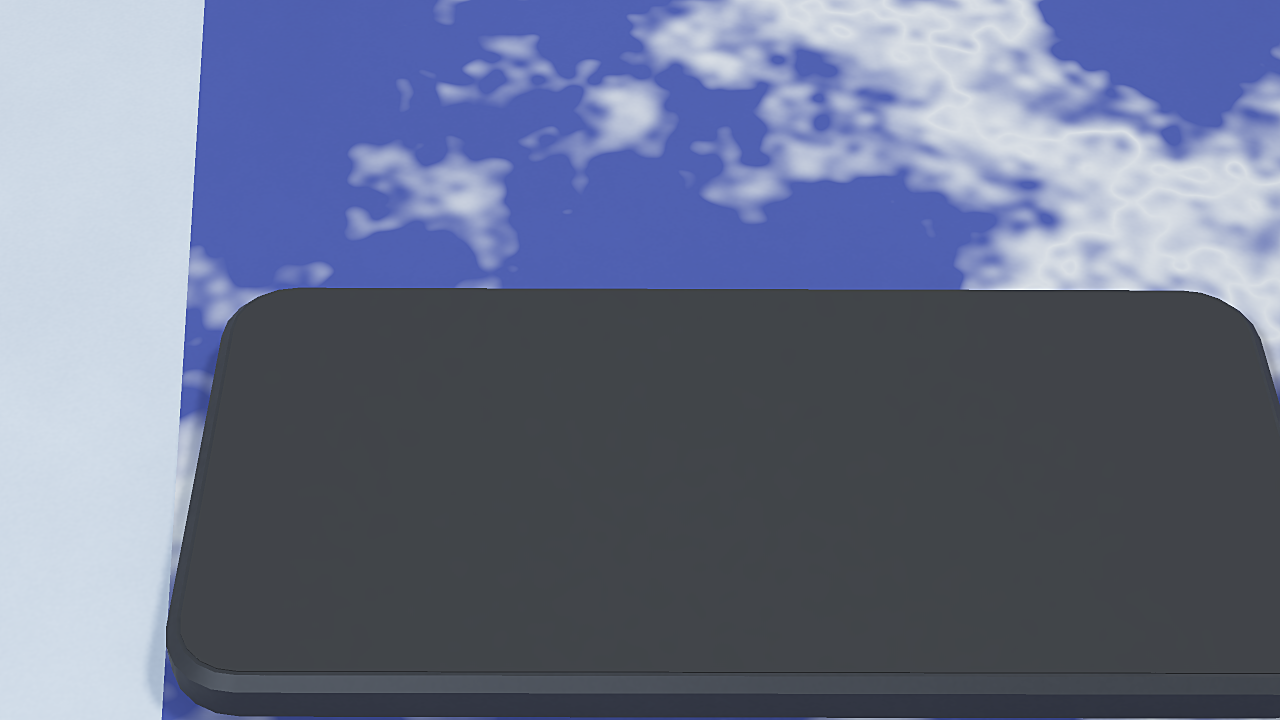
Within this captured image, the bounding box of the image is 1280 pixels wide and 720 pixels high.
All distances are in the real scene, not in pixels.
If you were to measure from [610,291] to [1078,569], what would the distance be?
0.078 m

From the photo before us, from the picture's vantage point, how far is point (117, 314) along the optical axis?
315 millimetres

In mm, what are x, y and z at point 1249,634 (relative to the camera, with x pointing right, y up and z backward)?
(75, -34, -265)

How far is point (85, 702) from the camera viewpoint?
0.267 metres

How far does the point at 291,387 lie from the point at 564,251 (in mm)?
52

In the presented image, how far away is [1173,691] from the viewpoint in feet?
0.855

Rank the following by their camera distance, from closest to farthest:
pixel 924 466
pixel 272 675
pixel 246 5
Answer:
pixel 272 675 → pixel 924 466 → pixel 246 5

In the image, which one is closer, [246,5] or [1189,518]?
[1189,518]

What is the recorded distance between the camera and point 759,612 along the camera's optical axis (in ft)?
0.875

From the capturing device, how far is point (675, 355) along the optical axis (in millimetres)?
298

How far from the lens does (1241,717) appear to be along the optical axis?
264 millimetres

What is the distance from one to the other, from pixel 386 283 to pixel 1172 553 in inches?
4.76

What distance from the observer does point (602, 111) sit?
34.8cm

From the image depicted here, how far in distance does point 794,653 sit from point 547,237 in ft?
0.298

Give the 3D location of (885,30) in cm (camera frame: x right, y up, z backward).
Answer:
(4.2, 5.6, -36.4)

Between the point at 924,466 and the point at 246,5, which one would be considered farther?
the point at 246,5

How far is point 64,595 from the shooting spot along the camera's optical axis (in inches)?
10.97

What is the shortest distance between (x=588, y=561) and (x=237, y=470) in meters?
0.049

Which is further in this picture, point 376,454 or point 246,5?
point 246,5

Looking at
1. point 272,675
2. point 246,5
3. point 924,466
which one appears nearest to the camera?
point 272,675

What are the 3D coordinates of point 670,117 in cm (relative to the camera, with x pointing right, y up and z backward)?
(0.5, 3.9, -34.7)

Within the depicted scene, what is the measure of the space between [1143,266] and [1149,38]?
5.7 cm

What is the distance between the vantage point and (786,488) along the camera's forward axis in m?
0.281
